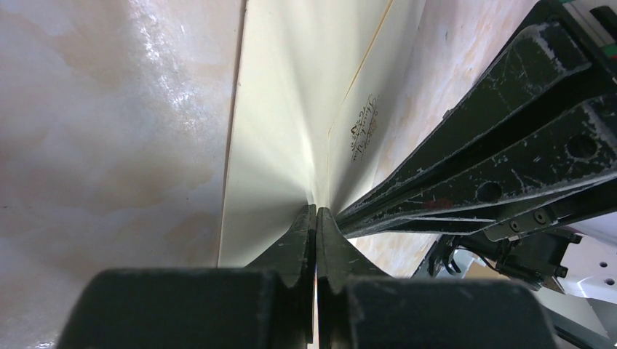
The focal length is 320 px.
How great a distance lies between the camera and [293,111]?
4.64 inches

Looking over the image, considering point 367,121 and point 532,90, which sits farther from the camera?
point 367,121

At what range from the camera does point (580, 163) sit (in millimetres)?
92

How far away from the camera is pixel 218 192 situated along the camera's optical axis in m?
0.106

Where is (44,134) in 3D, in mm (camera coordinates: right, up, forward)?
(-56, 8, 64)

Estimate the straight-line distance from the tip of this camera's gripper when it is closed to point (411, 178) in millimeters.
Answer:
48

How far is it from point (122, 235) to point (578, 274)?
1.544ft

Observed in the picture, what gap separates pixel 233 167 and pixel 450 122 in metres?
0.088

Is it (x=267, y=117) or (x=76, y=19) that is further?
(x=267, y=117)

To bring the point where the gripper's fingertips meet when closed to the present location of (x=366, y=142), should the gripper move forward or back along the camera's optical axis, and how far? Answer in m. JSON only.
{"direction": "forward", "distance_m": 0.022}

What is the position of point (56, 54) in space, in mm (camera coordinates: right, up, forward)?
(-51, 24, 61)

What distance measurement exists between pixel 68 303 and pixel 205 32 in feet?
0.261

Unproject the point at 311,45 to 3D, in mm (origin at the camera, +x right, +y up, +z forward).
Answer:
(-1, 46, 112)

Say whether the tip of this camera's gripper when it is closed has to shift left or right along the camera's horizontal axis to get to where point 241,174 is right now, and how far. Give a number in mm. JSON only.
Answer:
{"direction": "left", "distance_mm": 25}

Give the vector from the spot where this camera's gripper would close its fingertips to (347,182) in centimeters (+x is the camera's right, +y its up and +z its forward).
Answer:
(1.8, 1.5, 2.2)

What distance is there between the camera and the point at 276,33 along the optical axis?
98 mm

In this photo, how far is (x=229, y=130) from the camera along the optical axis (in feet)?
0.325

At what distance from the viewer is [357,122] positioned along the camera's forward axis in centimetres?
15.6

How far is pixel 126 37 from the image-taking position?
69 millimetres

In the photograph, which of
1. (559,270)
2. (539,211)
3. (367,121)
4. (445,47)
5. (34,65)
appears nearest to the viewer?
(34,65)

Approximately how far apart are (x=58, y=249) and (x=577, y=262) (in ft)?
1.607

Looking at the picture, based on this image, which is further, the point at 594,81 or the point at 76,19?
the point at 594,81

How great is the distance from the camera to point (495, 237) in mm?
166

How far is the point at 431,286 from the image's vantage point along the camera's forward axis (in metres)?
0.033

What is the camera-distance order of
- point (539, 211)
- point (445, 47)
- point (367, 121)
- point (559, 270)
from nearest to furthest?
point (539, 211) → point (367, 121) → point (445, 47) → point (559, 270)

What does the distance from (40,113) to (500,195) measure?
0.135m

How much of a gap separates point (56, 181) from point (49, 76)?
0.075ft
